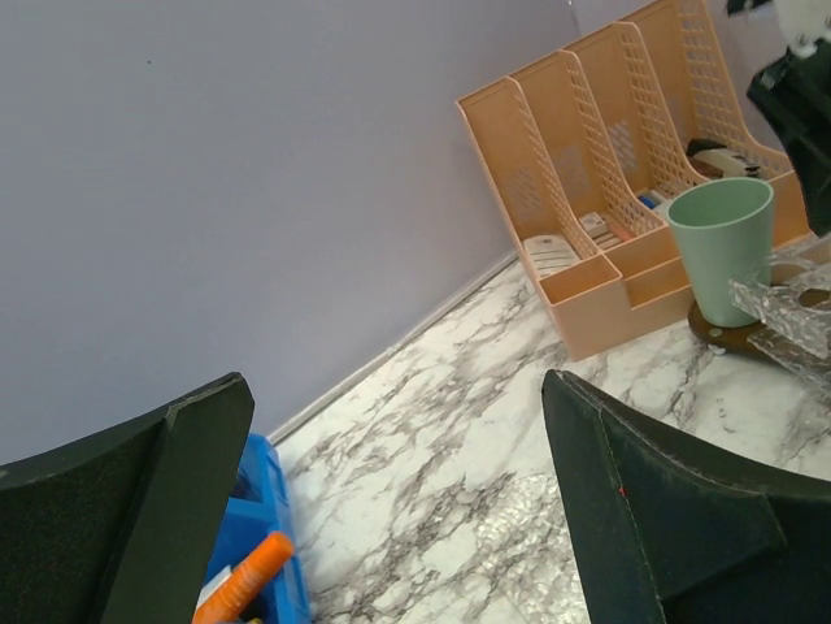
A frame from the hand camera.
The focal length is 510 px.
**Question:** In the picture, is moving to the orange tube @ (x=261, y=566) from the centre a move towards or away from the right edge?
**Answer:** Away from

**Question:** Reading this photo right to left, which comes first, the orange tube or the mint green cup?
**Answer:** The mint green cup

**Question:** Which side edge of the image, right or left, would the mint green cup reach first if pushed sideways along the shortest route out?
**Answer:** Right

